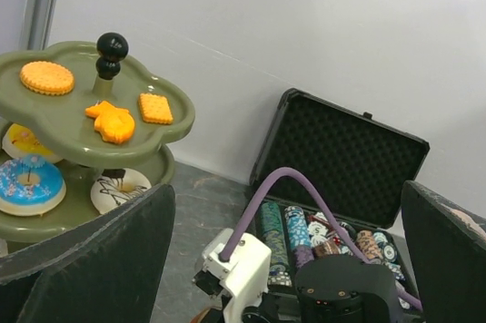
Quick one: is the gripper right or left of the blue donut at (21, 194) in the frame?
right
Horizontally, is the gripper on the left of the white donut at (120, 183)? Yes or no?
No
